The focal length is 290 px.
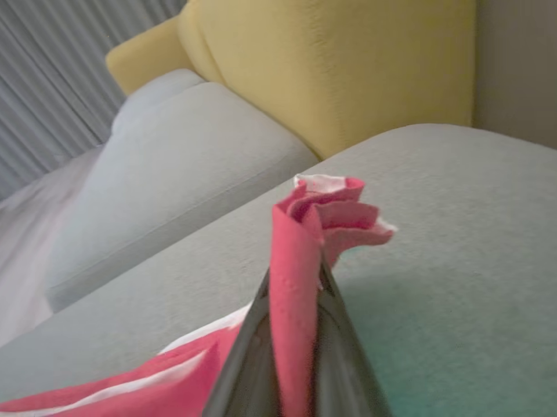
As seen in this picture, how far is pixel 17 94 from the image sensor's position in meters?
2.798

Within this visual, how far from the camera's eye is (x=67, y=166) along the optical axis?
9.762ft

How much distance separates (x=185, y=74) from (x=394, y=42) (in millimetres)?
1752

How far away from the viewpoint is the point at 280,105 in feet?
2.139

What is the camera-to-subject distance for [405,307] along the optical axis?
183 mm

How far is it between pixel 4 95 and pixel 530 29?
3831 mm

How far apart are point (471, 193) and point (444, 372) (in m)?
0.162

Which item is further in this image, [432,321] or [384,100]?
[384,100]

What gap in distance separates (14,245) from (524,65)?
249.6cm

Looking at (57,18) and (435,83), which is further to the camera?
(57,18)

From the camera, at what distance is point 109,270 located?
0.486 meters

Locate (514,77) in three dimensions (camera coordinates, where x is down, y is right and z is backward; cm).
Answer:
(-22.1, 39.3, -46.1)

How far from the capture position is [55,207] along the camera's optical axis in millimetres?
2061

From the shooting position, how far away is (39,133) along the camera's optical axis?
9.776ft

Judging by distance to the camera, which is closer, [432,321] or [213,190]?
[432,321]

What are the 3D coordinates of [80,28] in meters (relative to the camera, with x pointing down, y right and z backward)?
(-1.639, -1.791, -2.747)

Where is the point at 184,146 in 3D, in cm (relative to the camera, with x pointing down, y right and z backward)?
(-13.7, -20.8, -66.4)

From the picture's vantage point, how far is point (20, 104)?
2.832m

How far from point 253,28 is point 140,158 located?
38.8 cm

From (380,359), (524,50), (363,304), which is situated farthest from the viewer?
(524,50)

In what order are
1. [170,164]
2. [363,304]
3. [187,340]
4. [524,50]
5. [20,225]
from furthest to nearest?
[20,225]
[170,164]
[524,50]
[187,340]
[363,304]

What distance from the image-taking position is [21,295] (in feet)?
4.114

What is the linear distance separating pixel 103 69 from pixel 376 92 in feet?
10.841
